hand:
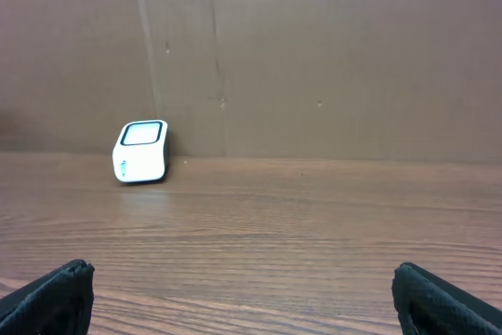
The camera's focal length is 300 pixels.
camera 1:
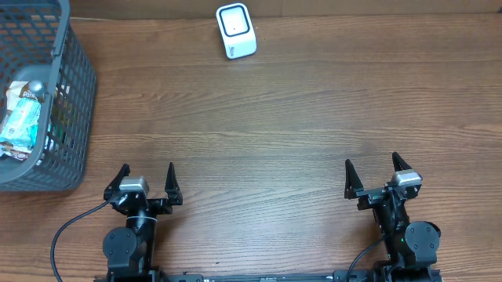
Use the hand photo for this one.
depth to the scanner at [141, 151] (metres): 0.534
